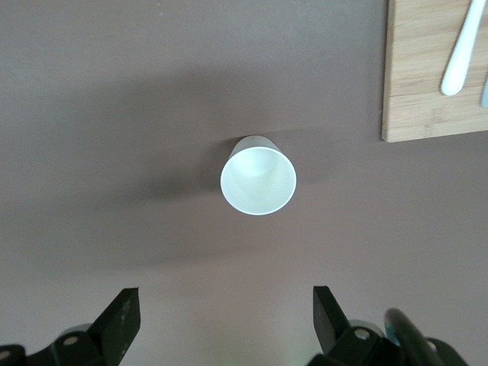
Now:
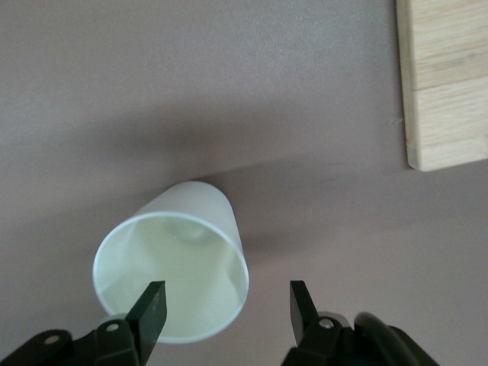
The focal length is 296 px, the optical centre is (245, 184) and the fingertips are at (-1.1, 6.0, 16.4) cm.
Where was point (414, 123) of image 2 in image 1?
[387, 115]
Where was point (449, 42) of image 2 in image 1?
[410, 72]
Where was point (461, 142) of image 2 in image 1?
[411, 128]
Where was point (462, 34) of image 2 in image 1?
[417, 69]
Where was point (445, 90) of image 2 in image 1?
[405, 98]
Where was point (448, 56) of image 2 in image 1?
[409, 80]
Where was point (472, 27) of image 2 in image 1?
[423, 66]
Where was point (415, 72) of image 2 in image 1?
[391, 87]
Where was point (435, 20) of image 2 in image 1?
[404, 60]
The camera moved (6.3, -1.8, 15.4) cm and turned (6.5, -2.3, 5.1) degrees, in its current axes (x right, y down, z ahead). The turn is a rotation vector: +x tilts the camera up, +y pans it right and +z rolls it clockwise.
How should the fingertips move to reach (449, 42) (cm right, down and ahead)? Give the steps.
Same point in image 1: (410, 72)
Lens distortion: small
Without the rotation = (410, 72) rotated by (-6.5, 2.3, -5.1) degrees = (410, 93)
Disparity in y = 93 - 42 = 51 px
Pixels from centre = 93 - 184 = -91 px
Depth = (focal length * move down - pixels from centre * move ahead) / disparity = (296 * (-1.8) - (-91) * 15.4) / 51 = (-532.8 - (-1401.4)) / 51 = 868.6 / 51 = 17.0 cm
Right of the camera ~ 11.9 cm
Down from the camera ~ -8.3 cm
Offset = (right, down, depth) - fingertips = (11.9, -8.3, 17.0) - (-1.1, 6.0, 16.4) = (13.0, -14.3, 0.6) cm
Between the fingers? no
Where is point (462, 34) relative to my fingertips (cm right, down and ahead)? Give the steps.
Same point in image 1: (417, 69)
Lens distortion: small
Without the rotation = (417, 69) rotated by (-6.5, 2.3, -5.1) degrees = (417, 89)
Disparity in y = 89 - 34 = 55 px
Pixels from centre = 89 - 184 = -95 px
Depth = (focal length * move down - pixels from centre * move ahead) / disparity = (296 * (-1.8) - (-95) * 15.4) / 55 = (-532.8 - (-1463)) / 55 = 930.2 / 55 = 16.9 cm
Right of the camera = (x - centre x) * depth / focal length = (462 - 245) * 16.9 / 296 = 12.4 cm
Down from the camera = (y - centre y) * depth / focal length = (34 - 184) * 16.9 / 296 = -8.6 cm
Offset = (right, down, depth) - fingertips = (12.4, -8.6, 16.9) - (-1.1, 6.0, 16.4) = (13.5, -14.6, 0.5) cm
Between the fingers? no
